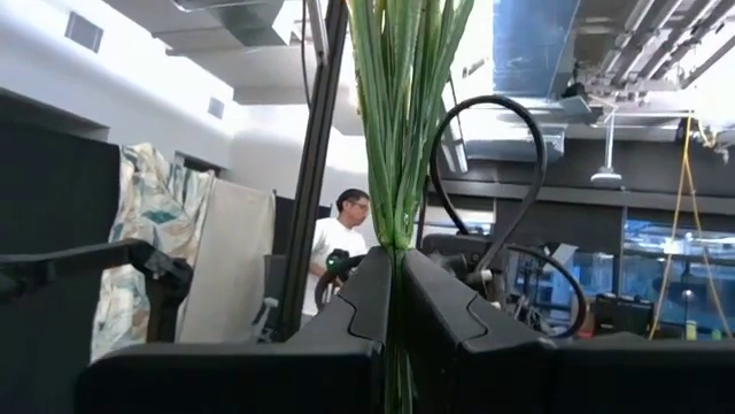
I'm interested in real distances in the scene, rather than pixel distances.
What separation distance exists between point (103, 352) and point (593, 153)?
5024mm

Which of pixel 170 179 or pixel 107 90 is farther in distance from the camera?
pixel 107 90

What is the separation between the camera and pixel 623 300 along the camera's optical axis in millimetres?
3247

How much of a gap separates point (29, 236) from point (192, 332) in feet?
5.022

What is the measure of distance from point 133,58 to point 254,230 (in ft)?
6.952

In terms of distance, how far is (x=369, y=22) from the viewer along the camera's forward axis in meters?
0.110

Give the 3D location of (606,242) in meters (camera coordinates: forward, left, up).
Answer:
(4.266, -2.788, -0.454)

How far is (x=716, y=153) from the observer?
395.4 centimetres

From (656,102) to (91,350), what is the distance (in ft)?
15.097

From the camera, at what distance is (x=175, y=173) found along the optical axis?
2667 mm

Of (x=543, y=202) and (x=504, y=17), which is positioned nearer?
(x=504, y=17)

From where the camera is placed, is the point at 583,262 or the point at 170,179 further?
the point at 583,262

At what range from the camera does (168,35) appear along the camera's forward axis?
3.800 m

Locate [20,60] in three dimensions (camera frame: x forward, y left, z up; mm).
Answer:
(2884, 2695, 1108)

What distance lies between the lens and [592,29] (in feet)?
8.251

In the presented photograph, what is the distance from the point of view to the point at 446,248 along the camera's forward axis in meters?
0.246

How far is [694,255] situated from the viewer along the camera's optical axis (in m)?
3.854

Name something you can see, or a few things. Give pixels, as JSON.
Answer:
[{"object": "person", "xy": [342, 235]}]
